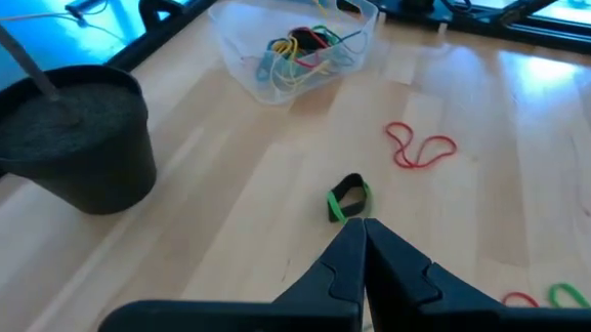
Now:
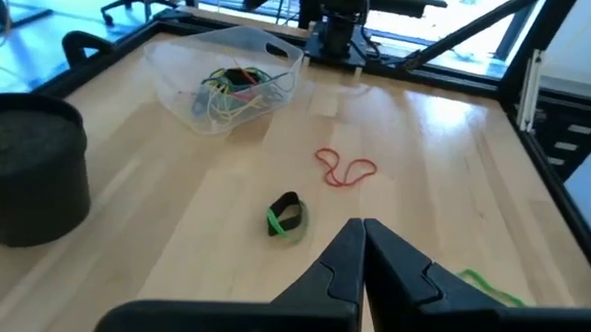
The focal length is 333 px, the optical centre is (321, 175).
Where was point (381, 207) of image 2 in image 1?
[457, 196]
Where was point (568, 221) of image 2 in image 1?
out of view
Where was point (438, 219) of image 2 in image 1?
[529, 215]
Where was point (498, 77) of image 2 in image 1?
out of view
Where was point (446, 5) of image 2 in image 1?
out of view
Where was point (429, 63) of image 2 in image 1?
[535, 14]
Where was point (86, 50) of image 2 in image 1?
[159, 14]
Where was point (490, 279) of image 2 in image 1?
out of view
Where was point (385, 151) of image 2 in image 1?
[468, 126]
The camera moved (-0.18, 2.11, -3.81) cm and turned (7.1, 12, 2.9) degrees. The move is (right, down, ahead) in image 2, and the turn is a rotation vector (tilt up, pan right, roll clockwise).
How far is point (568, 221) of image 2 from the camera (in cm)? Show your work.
Same point in image 1: out of view, so can't triangulate
Depth ≈ 43.9 cm
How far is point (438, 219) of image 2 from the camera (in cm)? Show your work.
Same point in image 1: (529, 215)
Lens distortion: small
Corrected for the turn = (529, 215) rotated by (-7.1, -12, -2.9) degrees = (448, 243)
Shift in y = 243 − 219 = 24 px
Pixels from centre = 243 − 175 = 68 px
Depth = (focal length × move down − pixels from centre × move ahead) / shift = (333 × 2.11 − 68 × (-3.81)) / 24 = (702.63 − (-259.08)) / 24 = 961.71 / 24 = 40.1 cm
